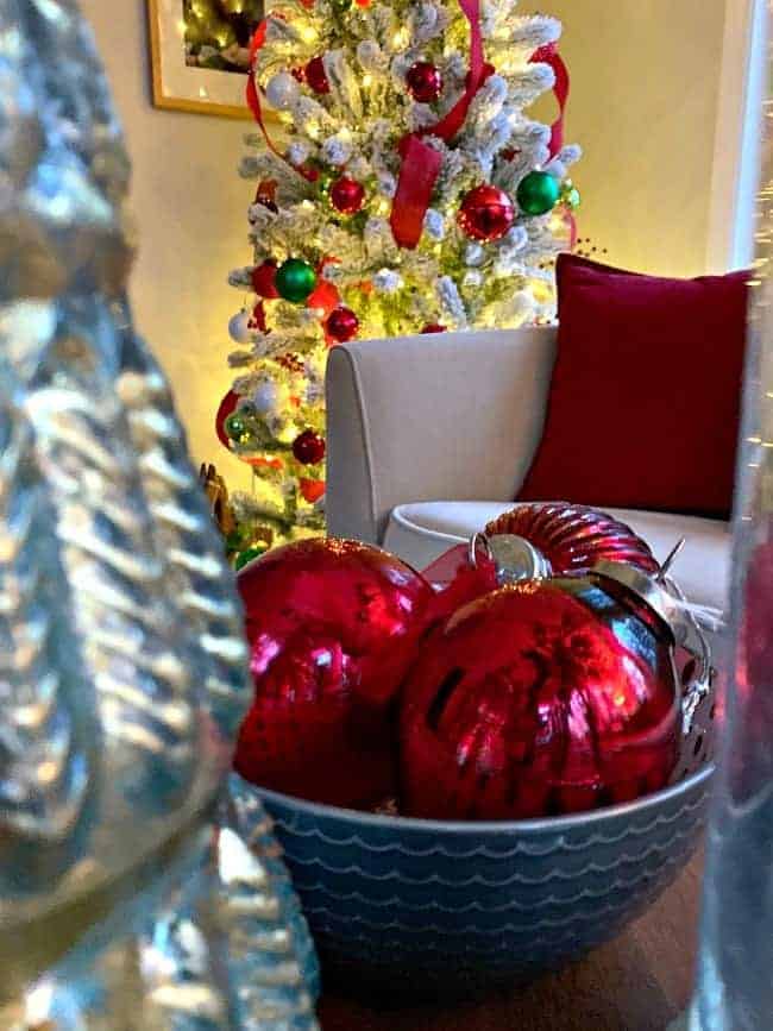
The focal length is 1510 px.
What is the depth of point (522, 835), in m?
0.469
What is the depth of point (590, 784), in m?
0.481
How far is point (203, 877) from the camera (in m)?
0.400
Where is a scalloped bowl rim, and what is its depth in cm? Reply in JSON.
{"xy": [500, 823], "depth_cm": 47.0}
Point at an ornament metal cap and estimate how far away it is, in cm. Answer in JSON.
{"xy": [510, 558], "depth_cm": 54.5}
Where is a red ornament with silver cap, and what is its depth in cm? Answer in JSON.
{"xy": [551, 678], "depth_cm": 48.0}
